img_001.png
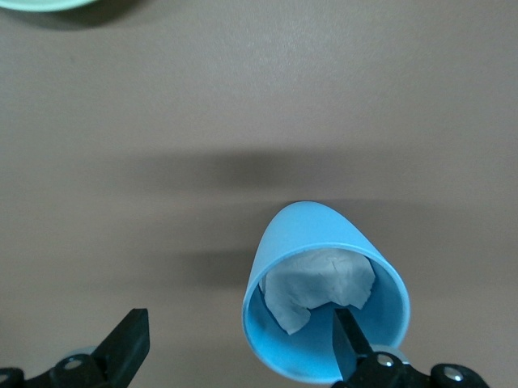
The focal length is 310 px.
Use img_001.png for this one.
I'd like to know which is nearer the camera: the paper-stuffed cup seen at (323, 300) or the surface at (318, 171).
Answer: the paper-stuffed cup seen at (323, 300)
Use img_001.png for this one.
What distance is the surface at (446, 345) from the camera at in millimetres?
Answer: 274 millimetres
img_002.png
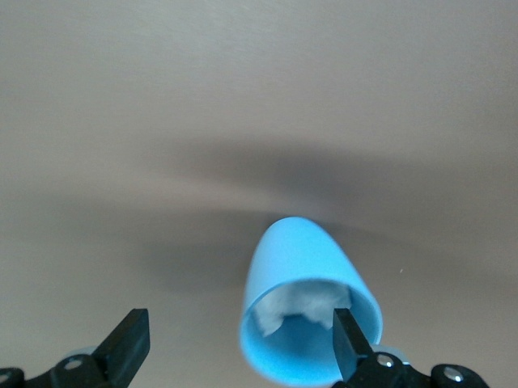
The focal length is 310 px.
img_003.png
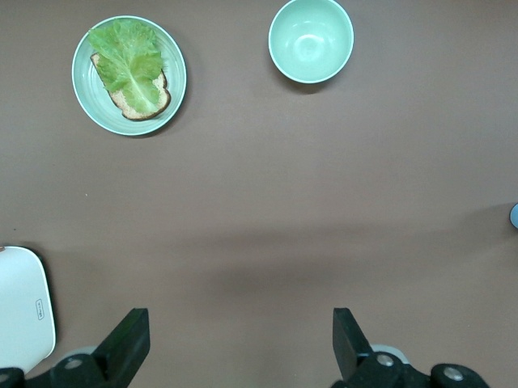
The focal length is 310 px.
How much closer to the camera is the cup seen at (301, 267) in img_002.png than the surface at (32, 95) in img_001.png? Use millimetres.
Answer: 43 millimetres
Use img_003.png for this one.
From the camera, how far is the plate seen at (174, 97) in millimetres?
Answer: 557 millimetres
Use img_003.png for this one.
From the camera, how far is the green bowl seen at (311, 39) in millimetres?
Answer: 540 millimetres
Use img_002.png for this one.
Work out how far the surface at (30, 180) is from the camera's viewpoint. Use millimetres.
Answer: 254 millimetres
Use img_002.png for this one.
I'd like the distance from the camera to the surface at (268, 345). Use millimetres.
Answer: 202 millimetres
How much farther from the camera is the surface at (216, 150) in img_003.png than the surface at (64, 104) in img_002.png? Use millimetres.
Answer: 342 millimetres
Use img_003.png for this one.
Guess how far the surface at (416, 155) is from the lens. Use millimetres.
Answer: 570 millimetres
